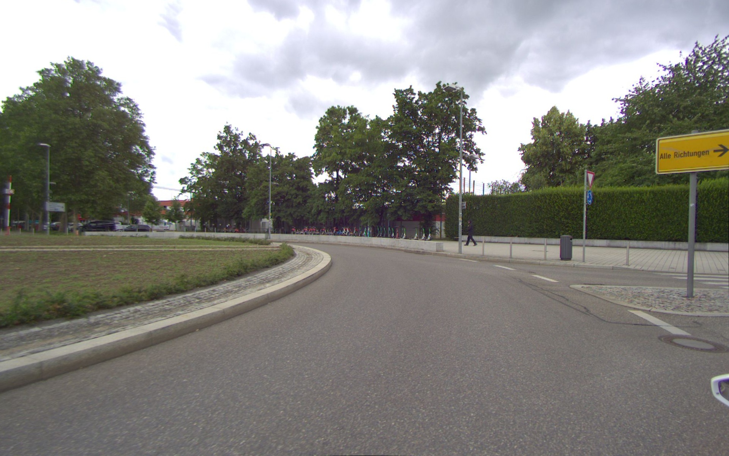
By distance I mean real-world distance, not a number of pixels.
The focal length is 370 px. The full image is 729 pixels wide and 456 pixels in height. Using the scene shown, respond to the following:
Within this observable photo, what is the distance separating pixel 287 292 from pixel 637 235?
2595cm

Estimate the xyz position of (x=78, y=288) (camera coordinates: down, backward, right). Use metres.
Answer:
(0.92, -6.26, -4.83)

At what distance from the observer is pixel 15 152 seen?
146 ft

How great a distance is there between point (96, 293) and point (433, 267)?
366 inches

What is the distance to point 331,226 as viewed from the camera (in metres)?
46.7

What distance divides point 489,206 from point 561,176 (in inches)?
539

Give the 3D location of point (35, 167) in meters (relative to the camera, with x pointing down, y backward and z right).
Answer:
(-6.68, -40.95, -36.31)

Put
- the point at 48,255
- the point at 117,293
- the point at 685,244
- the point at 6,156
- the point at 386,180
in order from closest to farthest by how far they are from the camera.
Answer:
the point at 117,293, the point at 48,255, the point at 685,244, the point at 386,180, the point at 6,156

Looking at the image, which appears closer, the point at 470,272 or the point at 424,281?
the point at 424,281

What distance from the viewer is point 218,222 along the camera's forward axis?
224 feet

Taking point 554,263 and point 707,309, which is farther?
point 554,263

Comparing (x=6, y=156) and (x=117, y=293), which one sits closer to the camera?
(x=117, y=293)

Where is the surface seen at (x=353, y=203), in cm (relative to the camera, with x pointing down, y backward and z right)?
(-295, -4156, -154)

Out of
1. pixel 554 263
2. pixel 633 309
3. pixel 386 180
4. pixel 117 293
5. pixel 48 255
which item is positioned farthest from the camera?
pixel 386 180

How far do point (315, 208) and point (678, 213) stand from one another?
3366cm

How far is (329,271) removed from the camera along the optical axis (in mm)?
10420

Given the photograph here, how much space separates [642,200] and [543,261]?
46.3 feet

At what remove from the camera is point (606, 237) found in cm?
2553

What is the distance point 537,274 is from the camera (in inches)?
443

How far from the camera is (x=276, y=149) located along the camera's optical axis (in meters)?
52.4

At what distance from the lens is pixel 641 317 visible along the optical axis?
248 inches

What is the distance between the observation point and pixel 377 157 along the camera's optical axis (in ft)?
119

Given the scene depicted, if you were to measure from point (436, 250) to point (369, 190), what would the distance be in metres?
22.3
